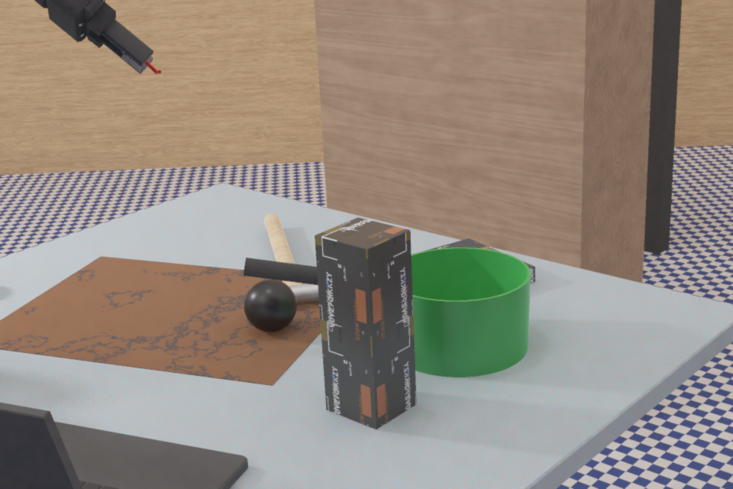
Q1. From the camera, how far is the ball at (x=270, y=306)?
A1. 1.36 m.

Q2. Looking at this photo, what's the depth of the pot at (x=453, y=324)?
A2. 1.24 m.

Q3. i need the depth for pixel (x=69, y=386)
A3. 1.28 m.

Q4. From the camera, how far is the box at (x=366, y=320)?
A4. 1.12 m.

